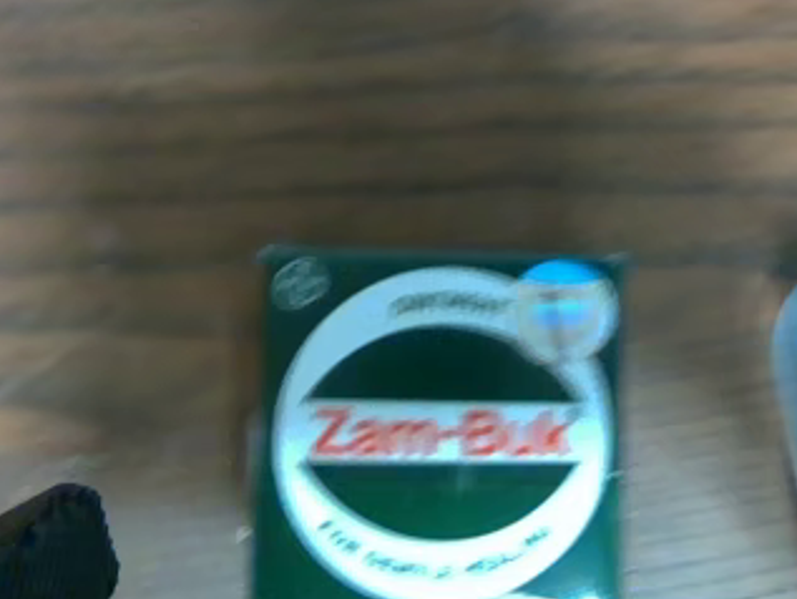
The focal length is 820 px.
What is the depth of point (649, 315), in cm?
16.9
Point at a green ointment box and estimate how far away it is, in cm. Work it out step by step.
Location: (436, 471)
Opposite edges: (266, 436), (618, 439)
Span in pixels = √((618 − 266)² + (439 − 436)²) = 352 px
Physical span ≈ 5.9 cm
Distance = focal length × physical span / span in pixels = 820 × 5.9 / 352 = 13.7 cm
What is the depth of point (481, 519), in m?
0.136
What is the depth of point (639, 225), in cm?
17.1
